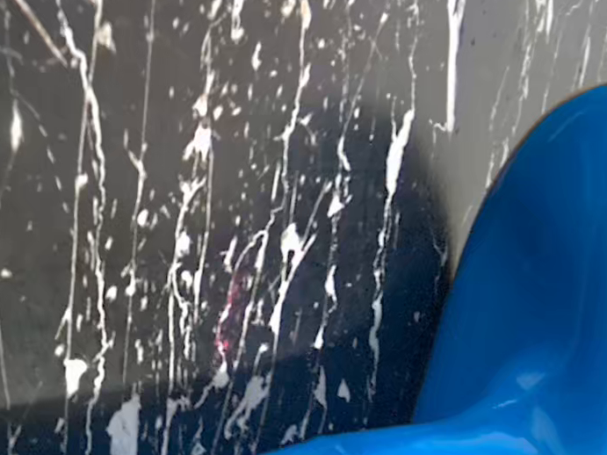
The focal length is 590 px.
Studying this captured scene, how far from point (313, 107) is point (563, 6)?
0.235m

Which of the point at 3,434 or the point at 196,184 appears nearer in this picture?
the point at 3,434

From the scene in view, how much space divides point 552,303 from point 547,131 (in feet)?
0.173

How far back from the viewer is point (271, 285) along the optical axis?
173 millimetres

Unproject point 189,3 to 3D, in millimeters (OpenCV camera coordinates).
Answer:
(-24, -44, 131)

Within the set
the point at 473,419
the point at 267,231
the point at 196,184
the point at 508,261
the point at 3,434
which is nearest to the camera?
the point at 3,434

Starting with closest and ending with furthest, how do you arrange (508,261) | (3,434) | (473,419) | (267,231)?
(3,434) → (267,231) → (473,419) → (508,261)

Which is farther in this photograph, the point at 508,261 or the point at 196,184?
the point at 508,261

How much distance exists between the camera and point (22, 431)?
10.0cm

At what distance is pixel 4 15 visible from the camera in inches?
3.60

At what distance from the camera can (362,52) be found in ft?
0.654

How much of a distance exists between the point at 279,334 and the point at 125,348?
64 millimetres

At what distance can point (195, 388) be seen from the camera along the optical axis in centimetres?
14.8

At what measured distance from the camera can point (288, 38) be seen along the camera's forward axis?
0.165 m

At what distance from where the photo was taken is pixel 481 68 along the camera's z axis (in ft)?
0.943

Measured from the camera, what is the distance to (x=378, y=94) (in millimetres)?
212

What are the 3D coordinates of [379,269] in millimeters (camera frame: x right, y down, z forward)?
(24, 15, 233)

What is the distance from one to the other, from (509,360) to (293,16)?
0.134 m

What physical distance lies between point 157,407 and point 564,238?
14.8 cm

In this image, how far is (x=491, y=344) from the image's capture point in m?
0.240

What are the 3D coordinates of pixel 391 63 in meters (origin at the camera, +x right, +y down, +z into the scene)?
(0.023, -0.047, 0.217)

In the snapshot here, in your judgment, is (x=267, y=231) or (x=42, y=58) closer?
(x=42, y=58)

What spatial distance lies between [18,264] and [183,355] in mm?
55
